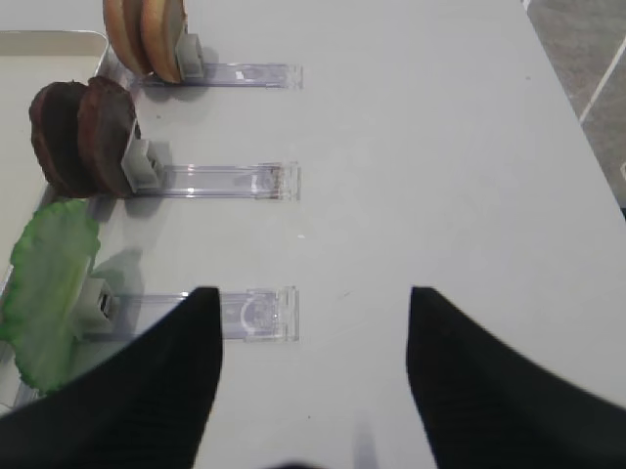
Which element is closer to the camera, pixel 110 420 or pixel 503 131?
pixel 110 420

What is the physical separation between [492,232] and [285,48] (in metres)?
0.30

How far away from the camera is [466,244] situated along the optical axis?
0.38 meters

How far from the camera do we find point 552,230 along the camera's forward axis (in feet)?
1.29

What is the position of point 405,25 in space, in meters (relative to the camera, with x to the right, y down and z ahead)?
(0.105, -0.227, 0.563)

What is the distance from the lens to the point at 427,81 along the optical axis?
1.650 feet

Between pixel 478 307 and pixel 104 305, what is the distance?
26.1 centimetres

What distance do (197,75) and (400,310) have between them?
0.32 meters

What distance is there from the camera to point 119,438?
61mm

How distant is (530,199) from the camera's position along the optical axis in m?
0.41

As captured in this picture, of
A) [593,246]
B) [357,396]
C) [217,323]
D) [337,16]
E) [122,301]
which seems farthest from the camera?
[337,16]

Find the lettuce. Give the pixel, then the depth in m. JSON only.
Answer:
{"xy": [49, 283], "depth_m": 0.275}

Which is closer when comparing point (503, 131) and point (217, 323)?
point (217, 323)

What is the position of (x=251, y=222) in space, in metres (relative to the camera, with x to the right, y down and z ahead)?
(-0.053, 0.002, 0.392)

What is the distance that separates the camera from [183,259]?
37.1cm

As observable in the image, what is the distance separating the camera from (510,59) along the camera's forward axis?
0.53 metres

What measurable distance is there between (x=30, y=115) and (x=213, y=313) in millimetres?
301

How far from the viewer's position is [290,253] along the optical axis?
37.5cm
